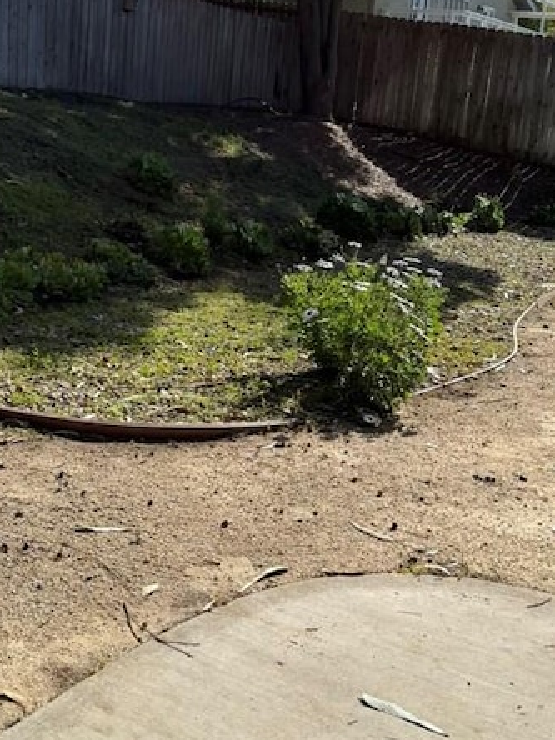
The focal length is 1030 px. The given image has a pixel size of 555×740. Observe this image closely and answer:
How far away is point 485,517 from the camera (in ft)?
13.6

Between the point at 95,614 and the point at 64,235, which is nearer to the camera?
the point at 95,614

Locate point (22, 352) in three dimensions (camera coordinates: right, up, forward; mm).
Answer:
(-1420, 96, 5642)

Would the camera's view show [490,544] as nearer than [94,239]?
Yes

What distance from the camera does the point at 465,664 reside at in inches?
121

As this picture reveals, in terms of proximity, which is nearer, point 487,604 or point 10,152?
point 487,604

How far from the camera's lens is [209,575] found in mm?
3496

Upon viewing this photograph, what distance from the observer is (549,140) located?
50.0 ft

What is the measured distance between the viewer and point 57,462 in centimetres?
432

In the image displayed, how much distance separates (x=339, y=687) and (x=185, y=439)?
207 cm

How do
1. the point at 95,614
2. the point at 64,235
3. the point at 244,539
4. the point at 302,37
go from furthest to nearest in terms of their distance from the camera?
the point at 302,37
the point at 64,235
the point at 244,539
the point at 95,614

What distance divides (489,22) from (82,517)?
34.8 m

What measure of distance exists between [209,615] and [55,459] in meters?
1.39

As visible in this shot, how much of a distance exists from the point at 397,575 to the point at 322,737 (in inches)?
41.1

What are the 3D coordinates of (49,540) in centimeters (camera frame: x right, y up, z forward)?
(-80, -60, 359)

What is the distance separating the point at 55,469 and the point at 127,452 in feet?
1.30

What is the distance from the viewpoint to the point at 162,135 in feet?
38.2

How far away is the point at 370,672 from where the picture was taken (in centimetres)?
297

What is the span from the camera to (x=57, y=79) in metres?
12.3

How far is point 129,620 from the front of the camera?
316cm

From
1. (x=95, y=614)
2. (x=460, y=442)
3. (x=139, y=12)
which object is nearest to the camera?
(x=95, y=614)

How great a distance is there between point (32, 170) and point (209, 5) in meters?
7.17

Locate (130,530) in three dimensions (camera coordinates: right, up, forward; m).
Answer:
(-0.54, -0.58, 3.75)
